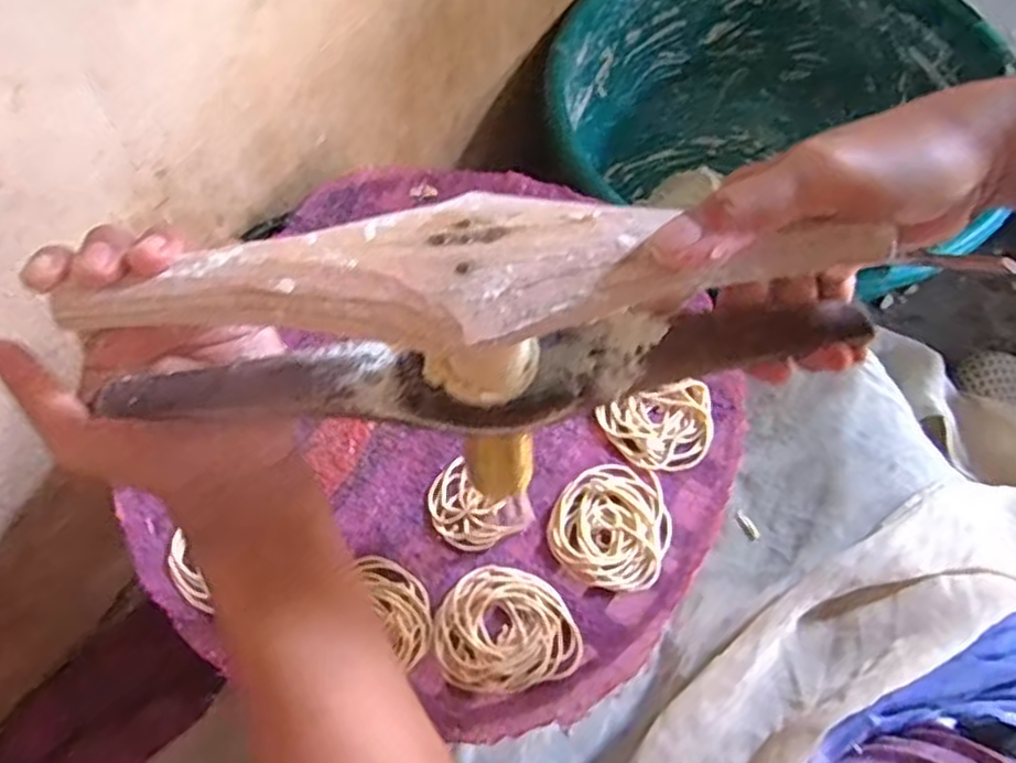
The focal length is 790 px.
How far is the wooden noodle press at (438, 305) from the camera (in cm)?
30.6
